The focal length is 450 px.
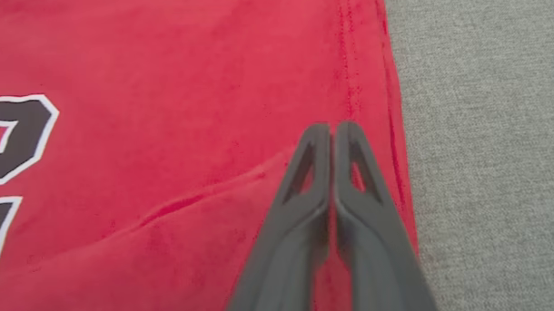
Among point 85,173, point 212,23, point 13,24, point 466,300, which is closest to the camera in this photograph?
point 466,300

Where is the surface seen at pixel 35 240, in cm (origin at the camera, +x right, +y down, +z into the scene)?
(-8.6, 3.0, 17.8)

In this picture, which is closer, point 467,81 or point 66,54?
point 467,81

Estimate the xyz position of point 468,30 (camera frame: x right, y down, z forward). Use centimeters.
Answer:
(8.7, -5.8, 19.1)

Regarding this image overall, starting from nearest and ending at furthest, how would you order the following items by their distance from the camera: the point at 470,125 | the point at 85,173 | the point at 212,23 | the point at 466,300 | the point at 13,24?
1. the point at 466,300
2. the point at 470,125
3. the point at 85,173
4. the point at 212,23
5. the point at 13,24

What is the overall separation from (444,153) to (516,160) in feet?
0.087

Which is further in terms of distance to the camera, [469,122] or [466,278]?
[469,122]

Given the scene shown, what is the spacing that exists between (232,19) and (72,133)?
8.7 cm

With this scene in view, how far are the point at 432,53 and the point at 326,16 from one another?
54 mm

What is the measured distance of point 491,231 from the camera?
14.5 centimetres

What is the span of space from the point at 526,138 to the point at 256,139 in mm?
105

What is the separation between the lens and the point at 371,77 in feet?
0.583

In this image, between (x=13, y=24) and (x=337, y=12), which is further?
(x=13, y=24)

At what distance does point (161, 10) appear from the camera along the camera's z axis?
0.760ft

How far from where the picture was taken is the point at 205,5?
0.229 metres

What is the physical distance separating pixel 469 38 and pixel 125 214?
0.159 meters

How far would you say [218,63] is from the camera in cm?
20.7

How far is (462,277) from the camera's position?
14.0 centimetres

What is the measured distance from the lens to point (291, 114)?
182mm

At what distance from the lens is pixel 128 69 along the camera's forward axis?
21.5cm

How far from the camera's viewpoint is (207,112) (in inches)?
7.61

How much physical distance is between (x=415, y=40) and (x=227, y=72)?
0.282 ft

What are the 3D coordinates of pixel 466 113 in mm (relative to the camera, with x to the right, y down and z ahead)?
(75, -17, 168)
